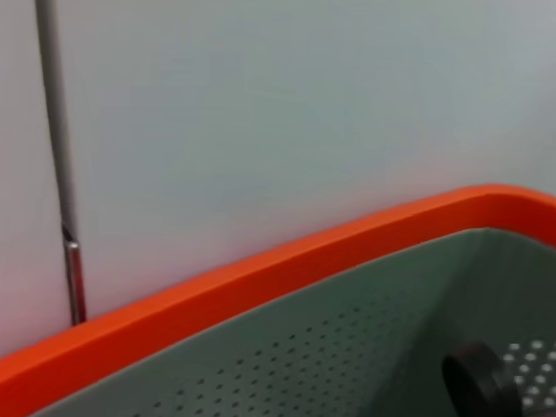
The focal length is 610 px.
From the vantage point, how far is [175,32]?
193 mm

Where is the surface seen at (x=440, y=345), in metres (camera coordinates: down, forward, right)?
(0.084, 0.380, 0.100)

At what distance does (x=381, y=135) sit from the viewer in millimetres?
280

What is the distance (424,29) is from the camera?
0.259 metres

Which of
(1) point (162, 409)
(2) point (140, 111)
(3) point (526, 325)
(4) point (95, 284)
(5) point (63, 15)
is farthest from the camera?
(3) point (526, 325)

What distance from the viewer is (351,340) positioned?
0.326m

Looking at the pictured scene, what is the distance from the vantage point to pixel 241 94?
0.221m

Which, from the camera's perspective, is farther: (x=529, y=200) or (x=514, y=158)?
(x=514, y=158)

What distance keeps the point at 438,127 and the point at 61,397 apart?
20.7 cm

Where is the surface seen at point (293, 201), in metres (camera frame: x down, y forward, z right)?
(-0.003, 0.269, 0.007)

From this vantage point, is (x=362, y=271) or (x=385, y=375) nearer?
(x=362, y=271)

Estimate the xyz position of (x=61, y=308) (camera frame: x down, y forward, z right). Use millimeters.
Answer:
(37, 229, -80)

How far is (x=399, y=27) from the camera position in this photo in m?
0.249

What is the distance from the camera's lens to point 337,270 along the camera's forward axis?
0.284 m

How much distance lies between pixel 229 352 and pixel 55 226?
98 mm

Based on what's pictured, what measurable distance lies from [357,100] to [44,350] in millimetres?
154

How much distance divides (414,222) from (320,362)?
8.8 cm

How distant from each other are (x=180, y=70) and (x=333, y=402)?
227mm

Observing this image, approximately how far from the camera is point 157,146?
8.34 inches

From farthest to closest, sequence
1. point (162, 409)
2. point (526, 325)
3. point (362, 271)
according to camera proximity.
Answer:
point (526, 325) > point (362, 271) > point (162, 409)

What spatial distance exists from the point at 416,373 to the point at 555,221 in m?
0.133

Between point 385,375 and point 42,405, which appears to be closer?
point 42,405

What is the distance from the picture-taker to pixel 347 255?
28.3 centimetres
